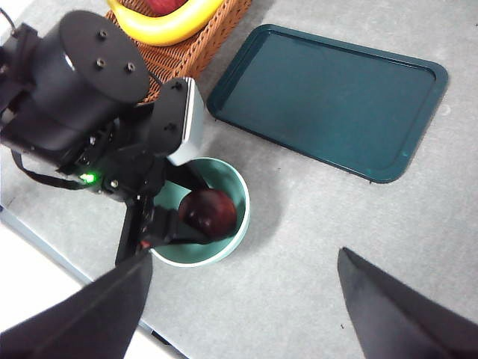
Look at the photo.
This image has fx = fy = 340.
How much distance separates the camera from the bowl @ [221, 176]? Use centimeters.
Maybe 37.0 cm.
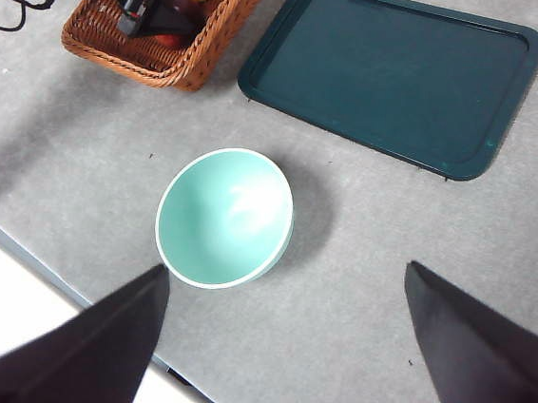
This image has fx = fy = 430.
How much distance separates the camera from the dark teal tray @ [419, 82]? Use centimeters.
Maybe 40.7 cm.
